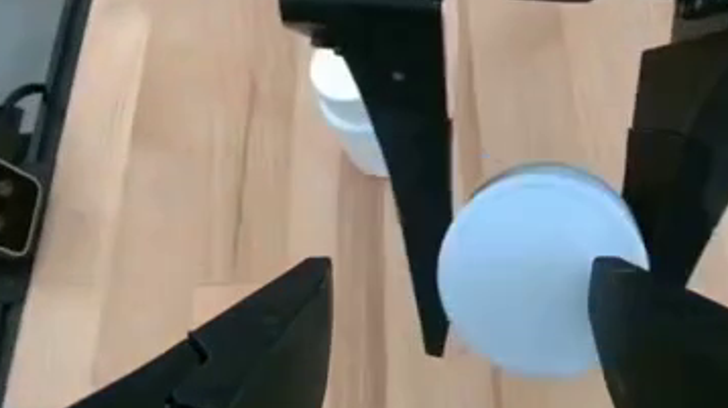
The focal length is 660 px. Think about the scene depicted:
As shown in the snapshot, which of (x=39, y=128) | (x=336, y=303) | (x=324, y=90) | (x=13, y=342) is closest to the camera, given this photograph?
(x=324, y=90)

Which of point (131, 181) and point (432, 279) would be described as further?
point (131, 181)

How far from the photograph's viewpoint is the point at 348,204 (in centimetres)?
31.1

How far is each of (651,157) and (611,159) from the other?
6.55 inches

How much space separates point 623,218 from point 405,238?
0.042m

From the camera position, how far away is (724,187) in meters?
0.119

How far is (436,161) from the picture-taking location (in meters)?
0.124

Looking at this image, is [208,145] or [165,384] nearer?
[165,384]

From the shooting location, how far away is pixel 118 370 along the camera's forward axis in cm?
30.8

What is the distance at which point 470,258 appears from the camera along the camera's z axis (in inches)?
4.39

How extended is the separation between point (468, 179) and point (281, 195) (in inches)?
3.56

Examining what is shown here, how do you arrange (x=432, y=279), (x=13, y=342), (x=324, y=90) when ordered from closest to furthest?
1. (x=432, y=279)
2. (x=324, y=90)
3. (x=13, y=342)

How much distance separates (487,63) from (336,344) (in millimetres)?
153

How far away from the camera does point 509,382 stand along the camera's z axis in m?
0.264

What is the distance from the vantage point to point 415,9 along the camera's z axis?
0.109 m

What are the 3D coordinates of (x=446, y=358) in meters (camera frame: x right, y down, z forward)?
(0.034, 0.063, 0.273)

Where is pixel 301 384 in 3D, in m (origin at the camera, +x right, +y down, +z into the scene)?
(-0.008, 0.023, 0.085)

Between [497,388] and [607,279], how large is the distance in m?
0.179

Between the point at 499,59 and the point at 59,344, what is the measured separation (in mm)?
251

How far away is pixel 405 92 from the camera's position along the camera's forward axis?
0.391 ft

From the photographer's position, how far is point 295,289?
91mm

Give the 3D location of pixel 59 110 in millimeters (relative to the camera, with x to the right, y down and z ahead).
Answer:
(-171, -53, 377)

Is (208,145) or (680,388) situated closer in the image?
(680,388)
